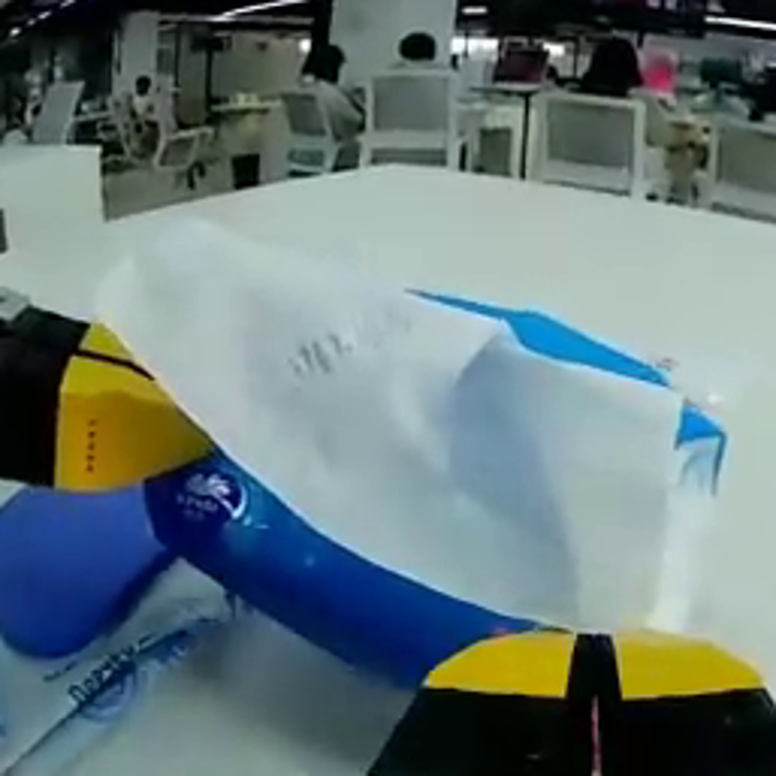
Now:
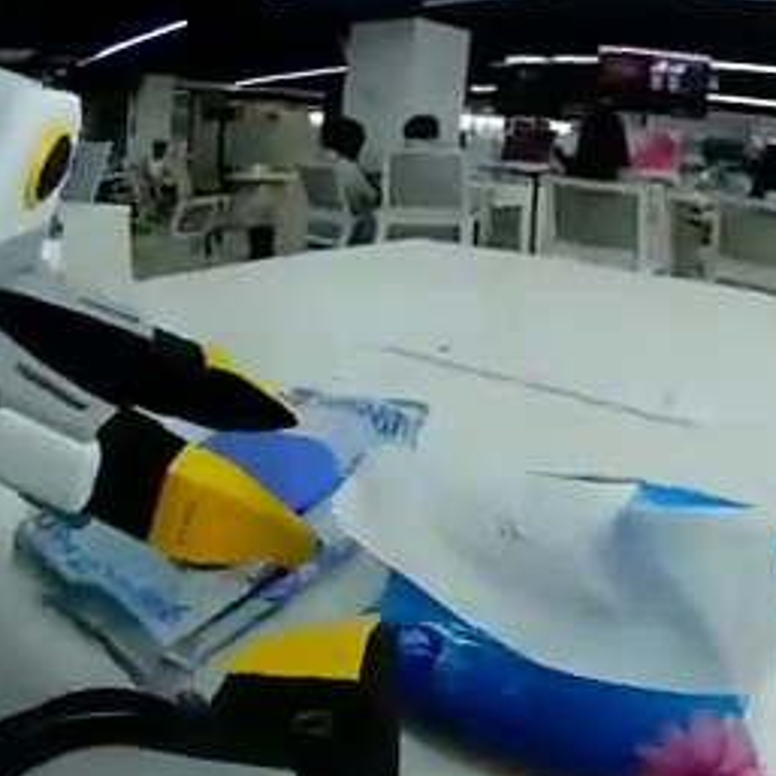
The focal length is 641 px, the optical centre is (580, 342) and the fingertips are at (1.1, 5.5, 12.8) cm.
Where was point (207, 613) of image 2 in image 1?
[25, 740]
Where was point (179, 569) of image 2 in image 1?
[11, 658]
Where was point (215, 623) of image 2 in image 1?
[36, 754]
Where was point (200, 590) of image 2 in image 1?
[23, 702]
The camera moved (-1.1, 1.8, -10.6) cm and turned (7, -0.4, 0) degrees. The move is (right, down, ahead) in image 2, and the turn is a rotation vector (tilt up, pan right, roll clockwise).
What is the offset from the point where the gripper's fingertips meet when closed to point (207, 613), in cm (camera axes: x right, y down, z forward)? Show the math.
In image 1: (25, 740)
Lens distortion: too large to triangulate
Depth ≈ 18.8 cm
Right of the camera ≈ -13.6 cm
Down from the camera ≈ 9.9 cm
From the fingertips = (right, down, depth) - fingertips = (-13.6, 9.9, 18.8) - (1.1, 5.5, 12.8) = (-14.7, 4.4, 6.0) cm
Between the fingers? no
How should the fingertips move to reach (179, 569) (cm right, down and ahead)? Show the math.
In image 1: (11, 658)
Lens distortion: too large to triangulate
Depth ≈ 20.7 cm
Right of the camera ≈ -16.0 cm
Down from the camera ≈ 9.1 cm
From the fingertips = (right, down, depth) - fingertips = (-16.0, 9.1, 20.7) - (1.1, 5.5, 12.8) = (-17.1, 3.6, 7.9) cm
Between the fingers? no
